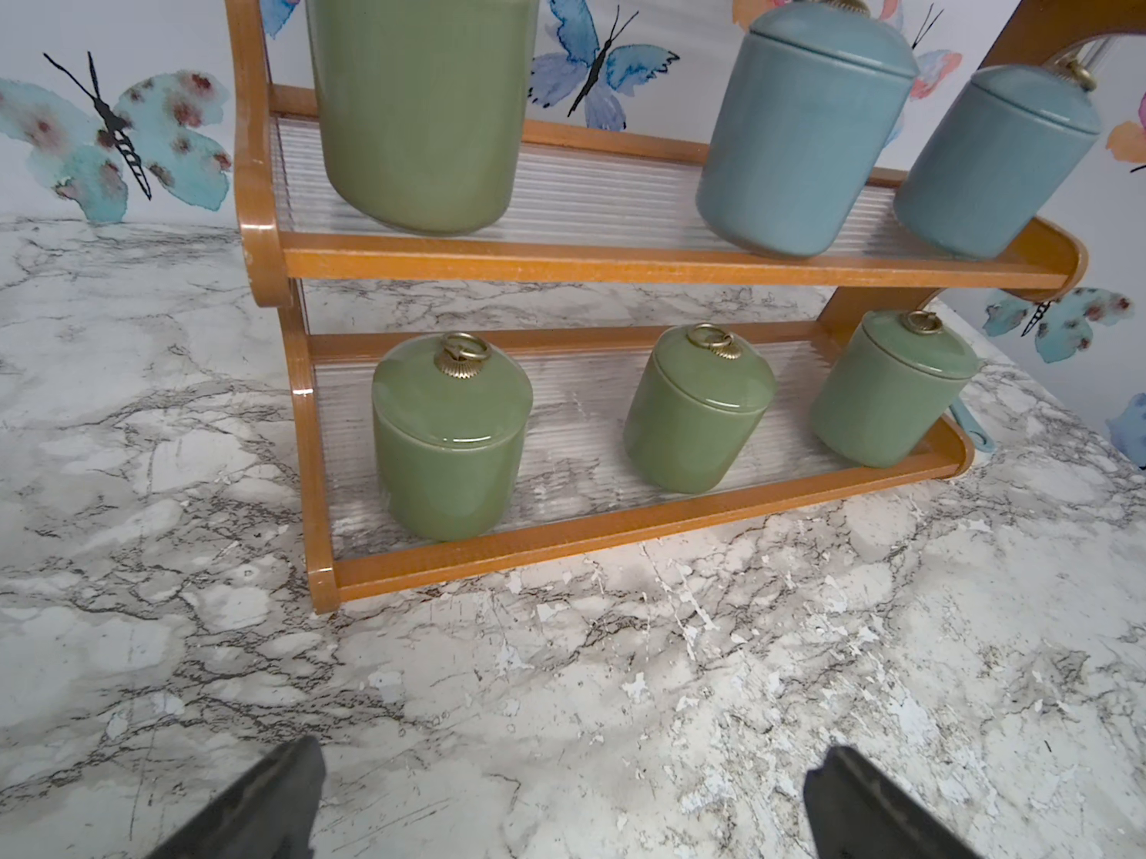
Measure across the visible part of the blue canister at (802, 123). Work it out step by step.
Physical size ≈ 7.1 cm
Edges: (727, 87), (875, 159)
Size in the image = sqrt((875 - 727)^2 + (159 - 87)^2) = 165 px
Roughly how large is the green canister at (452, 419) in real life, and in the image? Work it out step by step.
Physical size ≈ 9.6 cm
Edges: (447, 333), (461, 538)
Size in the image = sqrt((461 - 447)^2 + (538 - 333)^2) = 205 px
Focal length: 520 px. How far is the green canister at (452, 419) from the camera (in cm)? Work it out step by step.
Distance = focal length * physical size / size in the image = 520 * 9.6 / 205 = 24.4 cm
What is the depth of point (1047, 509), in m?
0.453
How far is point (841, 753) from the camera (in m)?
0.088
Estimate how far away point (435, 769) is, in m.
0.226
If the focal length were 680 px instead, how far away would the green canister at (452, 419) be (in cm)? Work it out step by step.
Distance = focal length * physical size / size in the image = 680 * 9.6 / 205 = 31.8 cm
